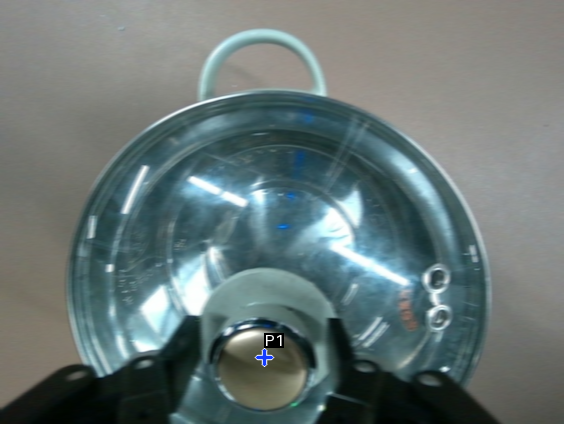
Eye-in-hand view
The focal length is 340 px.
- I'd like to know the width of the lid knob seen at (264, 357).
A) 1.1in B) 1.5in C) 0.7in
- B) 1.5in
